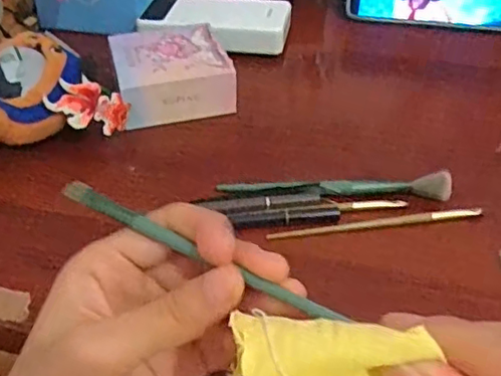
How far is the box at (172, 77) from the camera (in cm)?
52.2
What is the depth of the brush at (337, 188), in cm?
42.1
